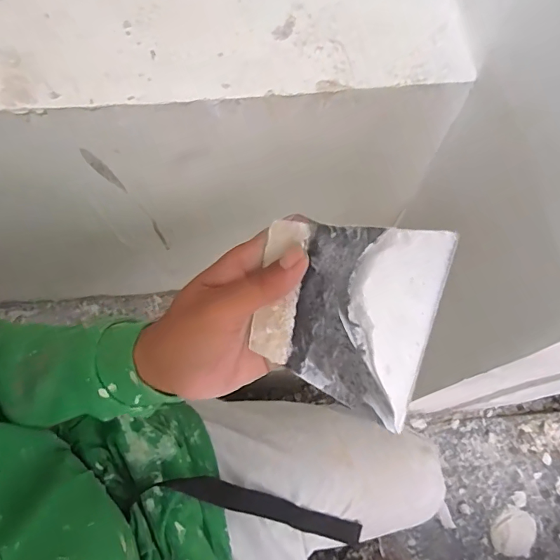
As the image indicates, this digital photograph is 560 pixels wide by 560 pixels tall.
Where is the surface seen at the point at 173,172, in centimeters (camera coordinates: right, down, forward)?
(-9.3, -9.3, 38.0)

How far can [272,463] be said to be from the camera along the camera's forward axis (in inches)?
19.35

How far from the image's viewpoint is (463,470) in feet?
2.50

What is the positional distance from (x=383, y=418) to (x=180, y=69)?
0.899ft

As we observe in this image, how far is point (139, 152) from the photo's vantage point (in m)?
0.35

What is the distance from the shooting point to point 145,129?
1.093 ft

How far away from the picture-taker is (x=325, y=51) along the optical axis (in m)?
0.33

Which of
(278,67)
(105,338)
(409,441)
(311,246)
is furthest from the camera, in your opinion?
(409,441)

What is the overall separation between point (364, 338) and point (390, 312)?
0.84 inches

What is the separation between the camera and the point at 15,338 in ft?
1.08

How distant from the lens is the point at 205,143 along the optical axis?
353 mm

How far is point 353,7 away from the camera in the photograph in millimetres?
342

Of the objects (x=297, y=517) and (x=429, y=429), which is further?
(x=429, y=429)

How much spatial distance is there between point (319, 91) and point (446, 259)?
170 millimetres

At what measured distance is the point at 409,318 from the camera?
0.742 ft

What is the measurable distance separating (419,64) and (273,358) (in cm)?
24.1

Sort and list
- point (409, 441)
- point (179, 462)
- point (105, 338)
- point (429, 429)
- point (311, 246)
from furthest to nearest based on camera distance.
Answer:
point (429, 429), point (409, 441), point (179, 462), point (105, 338), point (311, 246)

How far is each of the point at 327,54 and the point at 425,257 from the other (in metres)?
0.20

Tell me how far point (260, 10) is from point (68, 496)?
41.2cm

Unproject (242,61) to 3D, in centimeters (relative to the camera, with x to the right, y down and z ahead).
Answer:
(-2.8, -16.2, 32.3)

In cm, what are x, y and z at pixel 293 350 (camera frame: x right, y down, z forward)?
(0.8, 4.1, 25.8)

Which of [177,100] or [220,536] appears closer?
[177,100]

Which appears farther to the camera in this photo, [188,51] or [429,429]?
[429,429]
